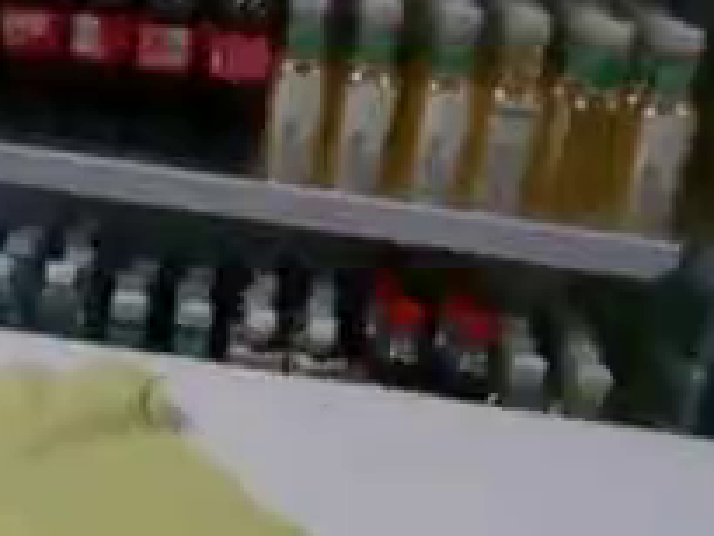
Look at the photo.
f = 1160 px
viewer distance to the point at x=15, y=67 (meters): 1.2
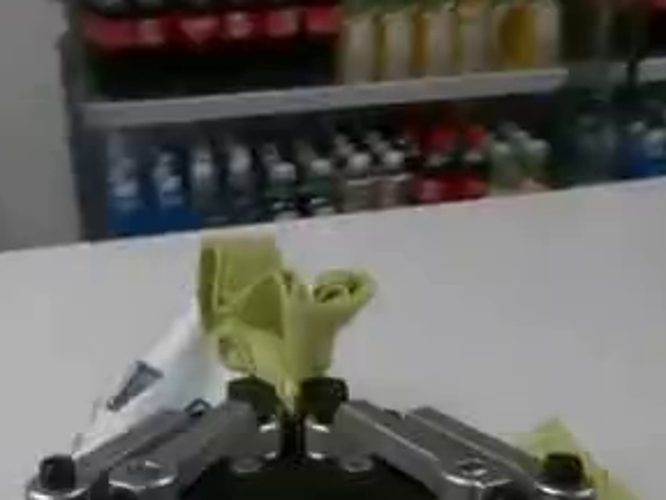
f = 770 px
viewer distance to the point at x=79, y=170 (meters): 1.2
